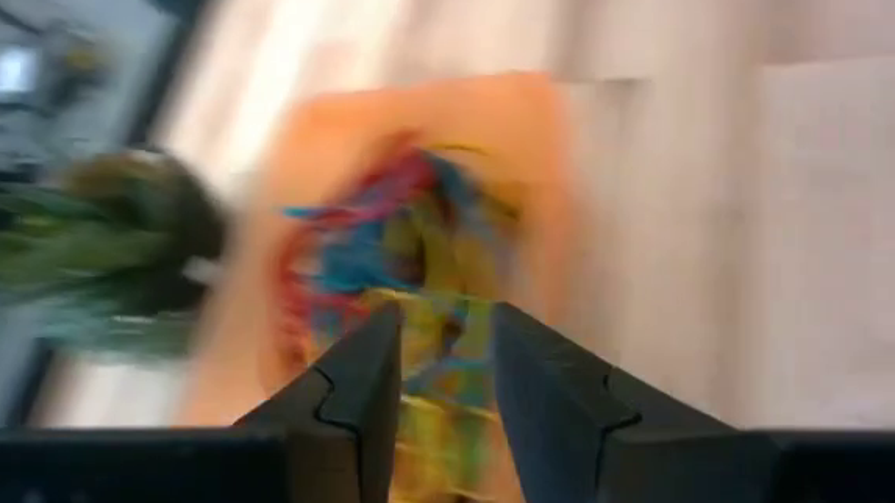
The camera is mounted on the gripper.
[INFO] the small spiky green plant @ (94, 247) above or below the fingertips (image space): Above
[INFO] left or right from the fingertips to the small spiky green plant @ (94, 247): Left
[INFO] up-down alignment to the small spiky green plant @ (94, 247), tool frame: 2.7 centimeters down
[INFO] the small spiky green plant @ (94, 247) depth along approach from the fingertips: 11.4 centimeters
